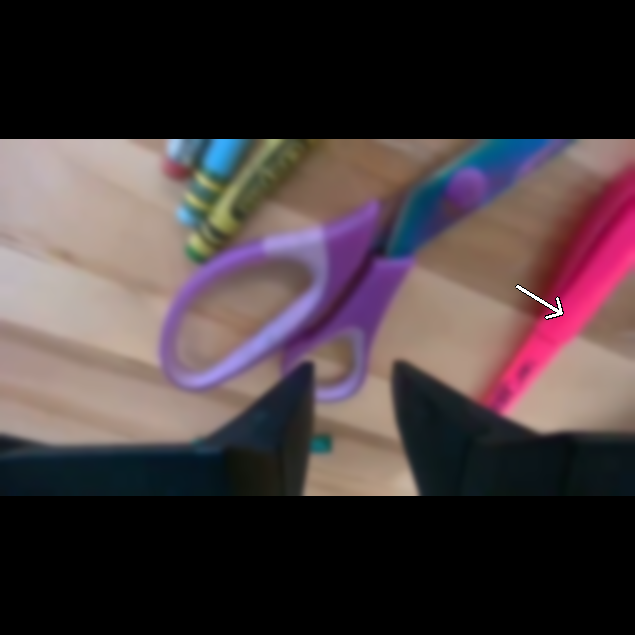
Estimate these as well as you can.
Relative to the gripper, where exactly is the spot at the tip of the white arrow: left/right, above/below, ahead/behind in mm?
70 mm right, then 20 mm up, then 6 mm forward
